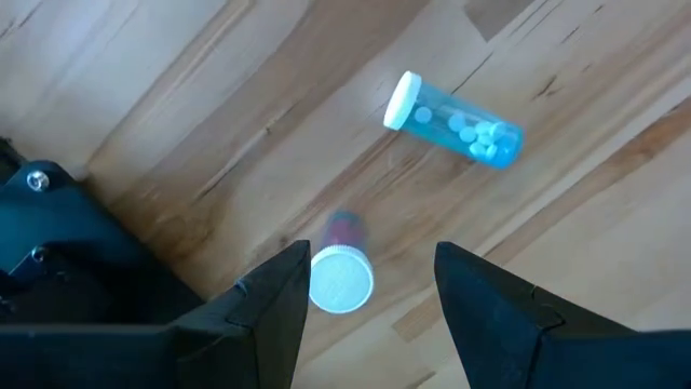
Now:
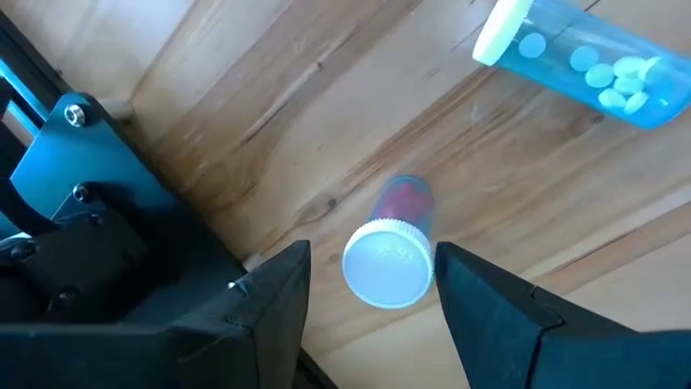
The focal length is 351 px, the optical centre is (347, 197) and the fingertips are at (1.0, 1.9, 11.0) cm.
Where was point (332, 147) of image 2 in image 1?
[280, 194]
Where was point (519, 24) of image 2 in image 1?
[412, 103]
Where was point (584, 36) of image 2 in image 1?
[453, 110]
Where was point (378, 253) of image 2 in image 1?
[332, 271]
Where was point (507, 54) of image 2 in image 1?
[407, 121]
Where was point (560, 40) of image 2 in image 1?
[439, 112]
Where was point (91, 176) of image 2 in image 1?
[52, 236]
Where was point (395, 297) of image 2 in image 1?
[345, 306]
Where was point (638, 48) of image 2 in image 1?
[485, 118]
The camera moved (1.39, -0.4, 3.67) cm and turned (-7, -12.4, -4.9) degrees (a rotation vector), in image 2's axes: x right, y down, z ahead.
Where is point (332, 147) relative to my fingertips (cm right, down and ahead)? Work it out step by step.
Match in image 1: (280, 194)
Lens distortion: small
With the camera's turn undone = (280, 194) rotated by (7, 12.4, 4.9) degrees = (359, 149)
Disparity in x = 359 - 332 = 27 px
Pixels from centre = 359 - 347 = 12 px
Depth = (focal length * move right - pixels from centre * move ahead) / disparity = (351 * 1.39 - 12 * 3.67) / 27 = (487.89 - 44.04) / 27 = 443.85 / 27 = 16.4 cm
Right of the camera = (x - centre x) * depth / focal length = (332 - 347) * 16.4 / 351 = -0.7 cm
Down from the camera = (y - centre y) * depth / focal length = (147 - 197) * 16.4 / 351 = -2.3 cm
From the fingertips = (right, down, depth) - fingertips = (-0.7, -2.3, 16.4) - (1.0, 1.9, 11.0) = (-1.7, -4.2, 5.4) cm
Between the fingers? no
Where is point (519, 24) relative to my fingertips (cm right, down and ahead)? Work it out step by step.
Match in image 1: (412, 103)
Lens distortion: small
With the camera's turn undone = (412, 103) rotated by (7, 12.4, 4.9) degrees = (511, 57)
Disparity in y = 57 - 24 = 33 px
Pixels from centre = 57 - 197 = -140 px
Depth = (focal length * move down - pixels from centre * move ahead) / disparity = (351 * (-0.4) - (-140) * 3.67) / 33 = (-140.4 - (-513.8)) / 33 = 373.4 / 33 = 11.3 cm
Right of the camera = (x - centre x) * depth / focal length = (519 - 347) * 11.3 / 351 = 5.5 cm
Down from the camera = (y - centre y) * depth / focal length = (24 - 197) * 11.3 / 351 = -5.6 cm
From the fingertips = (right, down, depth) - fingertips = (5.5, -5.6, 11.3) - (1.0, 1.9, 11.0) = (4.5, -7.5, 0.3) cm
Between the fingers? no
